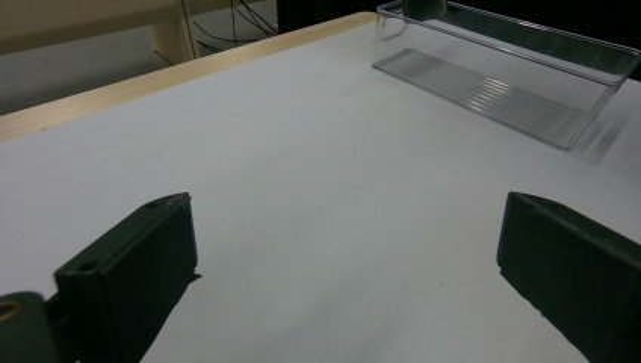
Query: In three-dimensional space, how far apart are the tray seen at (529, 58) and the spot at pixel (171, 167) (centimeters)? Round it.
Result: 35 centimeters
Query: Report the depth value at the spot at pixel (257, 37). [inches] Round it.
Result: 78 inches
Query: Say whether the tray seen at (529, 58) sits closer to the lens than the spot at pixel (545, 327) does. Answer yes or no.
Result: No
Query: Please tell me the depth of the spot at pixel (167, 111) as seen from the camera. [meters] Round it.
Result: 0.35 meters
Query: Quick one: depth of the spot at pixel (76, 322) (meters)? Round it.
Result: 0.06 meters
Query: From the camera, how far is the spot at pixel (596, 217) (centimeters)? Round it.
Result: 26 centimeters
